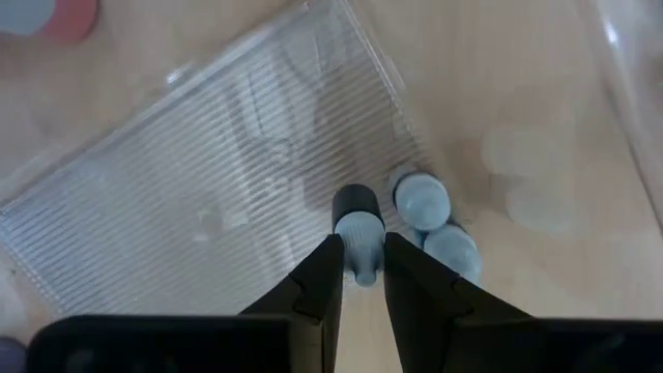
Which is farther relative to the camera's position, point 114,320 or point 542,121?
point 542,121

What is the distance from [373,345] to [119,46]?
18.3 centimetres

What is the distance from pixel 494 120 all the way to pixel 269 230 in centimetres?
11.1

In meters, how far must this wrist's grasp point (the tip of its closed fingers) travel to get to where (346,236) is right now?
0.008

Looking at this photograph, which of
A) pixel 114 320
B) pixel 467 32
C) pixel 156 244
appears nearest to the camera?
pixel 114 320

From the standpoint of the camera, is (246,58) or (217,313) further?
(217,313)

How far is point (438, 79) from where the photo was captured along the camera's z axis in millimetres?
139

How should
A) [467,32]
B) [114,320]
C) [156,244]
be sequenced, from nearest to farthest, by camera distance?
[114,320] < [467,32] < [156,244]

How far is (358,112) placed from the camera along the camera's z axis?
0.472 feet

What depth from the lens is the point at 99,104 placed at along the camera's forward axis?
0.491 ft

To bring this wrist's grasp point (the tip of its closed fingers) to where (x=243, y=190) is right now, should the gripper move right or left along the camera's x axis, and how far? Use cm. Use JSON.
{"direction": "left", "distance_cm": 5.2}

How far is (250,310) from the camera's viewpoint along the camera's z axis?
0.060m

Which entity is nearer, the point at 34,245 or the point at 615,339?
the point at 615,339

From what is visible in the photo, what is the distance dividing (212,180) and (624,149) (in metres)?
0.180

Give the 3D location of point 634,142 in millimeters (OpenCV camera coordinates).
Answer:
(127, -20, 140)

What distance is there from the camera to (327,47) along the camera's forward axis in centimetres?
13.9

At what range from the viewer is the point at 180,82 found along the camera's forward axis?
0.477 ft

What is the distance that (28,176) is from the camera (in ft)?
0.525

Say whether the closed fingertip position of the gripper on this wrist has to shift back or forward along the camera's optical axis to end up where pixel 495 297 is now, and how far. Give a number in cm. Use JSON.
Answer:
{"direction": "back", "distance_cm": 4.5}

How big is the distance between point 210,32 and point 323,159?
7.1 cm

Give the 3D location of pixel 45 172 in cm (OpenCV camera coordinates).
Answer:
(-13.9, -0.8, 15.9)

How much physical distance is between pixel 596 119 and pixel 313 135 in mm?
119

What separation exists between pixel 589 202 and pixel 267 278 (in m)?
0.152

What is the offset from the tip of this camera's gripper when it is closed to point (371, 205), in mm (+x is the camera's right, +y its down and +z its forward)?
(3, -13, 11)

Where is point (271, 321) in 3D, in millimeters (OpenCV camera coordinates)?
(-7, 14, 35)

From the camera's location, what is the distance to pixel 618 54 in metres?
0.133

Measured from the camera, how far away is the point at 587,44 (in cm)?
13.3
